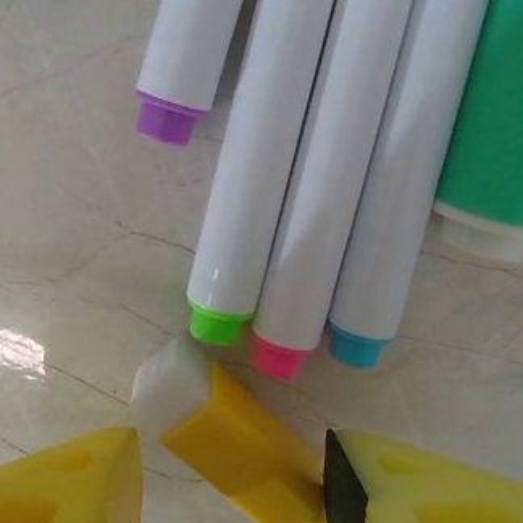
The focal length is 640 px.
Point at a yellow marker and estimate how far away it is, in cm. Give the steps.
Position in the image: (188, 399)
Opposite edges: (144, 363), (324, 518)
Size in the image = sqrt((324 - 144)^2 + (518 - 363)^2) = 238 px
Physical size ≈ 3.5 cm
Distance from the camera = focal length * physical size / size in the image = 640 * 3.5 / 238 = 9.4 cm
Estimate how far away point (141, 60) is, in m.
0.086
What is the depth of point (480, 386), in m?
0.100
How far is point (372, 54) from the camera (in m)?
0.079
